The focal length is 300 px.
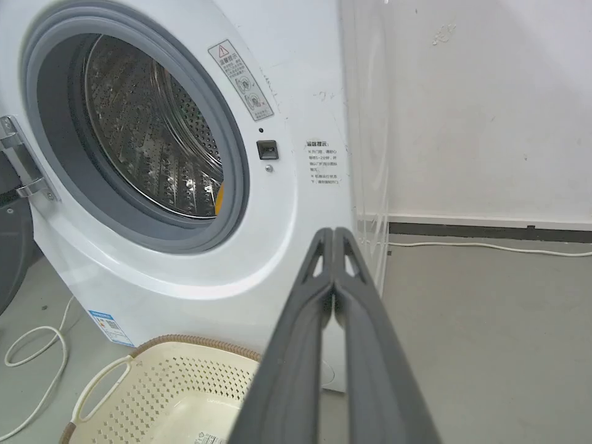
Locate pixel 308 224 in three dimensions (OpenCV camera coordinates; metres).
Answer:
(0.015, 0.003, 0.352)

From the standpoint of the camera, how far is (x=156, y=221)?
55.2 cm

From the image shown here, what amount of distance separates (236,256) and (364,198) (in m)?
0.208

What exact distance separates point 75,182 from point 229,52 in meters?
0.354

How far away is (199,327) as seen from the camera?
565 millimetres

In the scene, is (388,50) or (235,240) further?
(388,50)

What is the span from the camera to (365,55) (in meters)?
0.333

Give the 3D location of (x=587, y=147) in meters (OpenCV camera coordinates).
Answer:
(0.692, -0.177, 0.632)

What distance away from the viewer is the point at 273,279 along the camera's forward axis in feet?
1.390

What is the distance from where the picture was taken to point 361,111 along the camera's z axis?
0.310 metres

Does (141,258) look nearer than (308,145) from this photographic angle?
No

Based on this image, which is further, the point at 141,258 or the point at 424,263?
the point at 424,263

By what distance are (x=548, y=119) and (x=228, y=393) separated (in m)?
0.914

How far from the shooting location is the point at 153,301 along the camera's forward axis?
0.568m

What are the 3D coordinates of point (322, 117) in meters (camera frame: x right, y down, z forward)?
(0.025, -0.099, 0.279)

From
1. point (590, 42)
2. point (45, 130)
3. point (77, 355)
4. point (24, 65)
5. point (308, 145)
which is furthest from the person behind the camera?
point (77, 355)

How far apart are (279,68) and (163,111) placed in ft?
1.459

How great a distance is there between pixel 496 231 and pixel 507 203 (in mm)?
91

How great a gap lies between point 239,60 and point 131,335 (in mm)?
639

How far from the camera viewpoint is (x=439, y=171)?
0.784 m

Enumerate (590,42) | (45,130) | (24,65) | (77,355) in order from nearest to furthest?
(24,65)
(45,130)
(590,42)
(77,355)

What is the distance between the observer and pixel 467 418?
48.6cm

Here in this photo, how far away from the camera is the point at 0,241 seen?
0.484m
